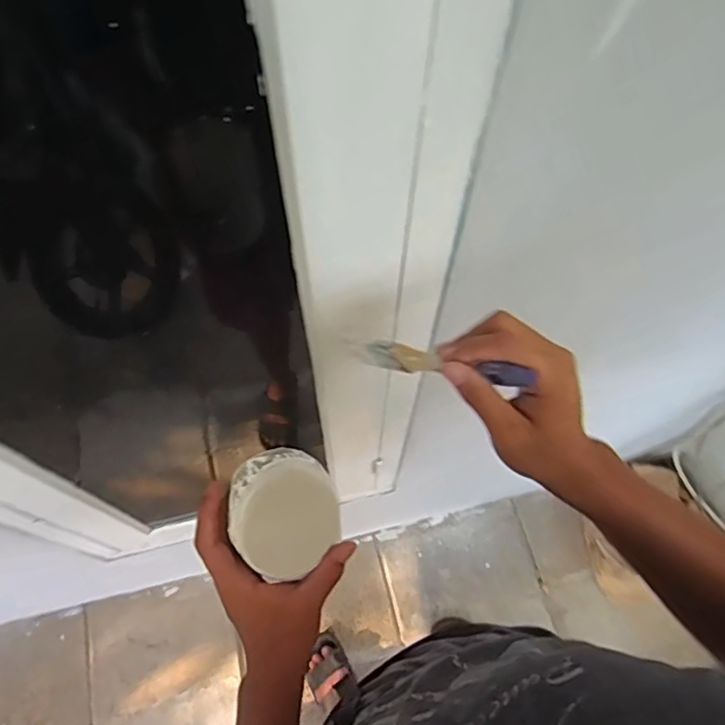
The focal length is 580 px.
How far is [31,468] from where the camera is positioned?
689 mm

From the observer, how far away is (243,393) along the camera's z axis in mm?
1750

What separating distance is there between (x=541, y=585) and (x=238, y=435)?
3.128ft

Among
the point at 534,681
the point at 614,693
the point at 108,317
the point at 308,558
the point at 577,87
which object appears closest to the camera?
the point at 614,693

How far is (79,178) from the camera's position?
156.4cm

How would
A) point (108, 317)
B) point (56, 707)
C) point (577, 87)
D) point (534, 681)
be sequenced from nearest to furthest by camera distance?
point (534, 681)
point (577, 87)
point (56, 707)
point (108, 317)

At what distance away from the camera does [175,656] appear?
1504 mm

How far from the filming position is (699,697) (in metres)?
0.279

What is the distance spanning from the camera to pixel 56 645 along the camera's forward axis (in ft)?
4.963

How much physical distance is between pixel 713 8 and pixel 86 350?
5.825 feet

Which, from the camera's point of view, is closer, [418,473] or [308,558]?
[308,558]

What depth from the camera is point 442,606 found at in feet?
5.210

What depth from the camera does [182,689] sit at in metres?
1.477

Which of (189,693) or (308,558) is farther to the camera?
(189,693)

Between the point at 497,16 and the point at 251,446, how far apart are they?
5.039ft

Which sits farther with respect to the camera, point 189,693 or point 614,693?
point 189,693

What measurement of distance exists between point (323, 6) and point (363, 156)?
0.106 metres

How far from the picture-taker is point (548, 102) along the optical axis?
610mm

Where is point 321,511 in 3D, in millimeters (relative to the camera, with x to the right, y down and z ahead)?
(-36, 127, 489)

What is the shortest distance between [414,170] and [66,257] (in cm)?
159.0

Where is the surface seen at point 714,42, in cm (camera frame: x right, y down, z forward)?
(26.4, -24.2, 45.5)

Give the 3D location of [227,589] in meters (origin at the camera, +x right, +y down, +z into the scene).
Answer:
(-0.104, 0.173, 0.434)

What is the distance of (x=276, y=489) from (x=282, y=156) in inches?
10.41
